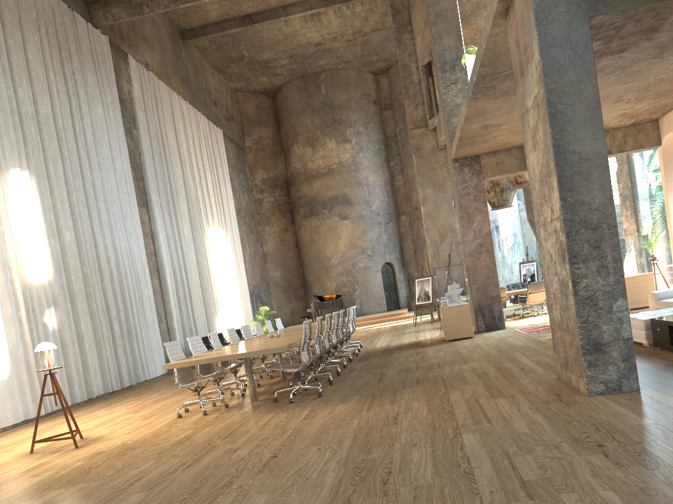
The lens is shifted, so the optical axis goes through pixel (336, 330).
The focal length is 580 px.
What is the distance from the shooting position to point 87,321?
38.4 feet

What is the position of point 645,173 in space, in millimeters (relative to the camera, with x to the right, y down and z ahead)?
(13634, -6921, 25520)

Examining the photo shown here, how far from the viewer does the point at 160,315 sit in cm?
1540

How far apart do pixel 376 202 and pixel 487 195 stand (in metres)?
6.59

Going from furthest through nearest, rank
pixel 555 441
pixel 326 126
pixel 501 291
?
pixel 326 126 > pixel 501 291 > pixel 555 441

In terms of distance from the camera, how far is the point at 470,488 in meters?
3.38

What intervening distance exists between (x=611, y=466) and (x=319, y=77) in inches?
1020

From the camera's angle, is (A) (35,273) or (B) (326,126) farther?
(B) (326,126)

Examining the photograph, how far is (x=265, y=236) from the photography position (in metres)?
27.3

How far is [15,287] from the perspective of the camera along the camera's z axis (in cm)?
978

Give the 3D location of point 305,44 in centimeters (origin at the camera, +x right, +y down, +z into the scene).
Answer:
(-125, -1146, 2318)

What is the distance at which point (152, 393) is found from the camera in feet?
37.2

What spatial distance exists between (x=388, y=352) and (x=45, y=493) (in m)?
7.79

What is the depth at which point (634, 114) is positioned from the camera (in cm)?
1119

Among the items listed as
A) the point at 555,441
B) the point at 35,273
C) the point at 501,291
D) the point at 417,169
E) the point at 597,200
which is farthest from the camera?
the point at 417,169

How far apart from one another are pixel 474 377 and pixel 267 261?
21.1m

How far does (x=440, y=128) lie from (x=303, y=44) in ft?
28.9

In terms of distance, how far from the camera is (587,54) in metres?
4.98

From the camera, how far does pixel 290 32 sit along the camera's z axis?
21.9 m

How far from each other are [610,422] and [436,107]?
1827 centimetres

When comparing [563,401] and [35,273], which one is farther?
[35,273]

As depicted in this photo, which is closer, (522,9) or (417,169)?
(522,9)

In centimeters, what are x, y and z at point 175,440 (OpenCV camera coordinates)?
(-174, 120, 623)
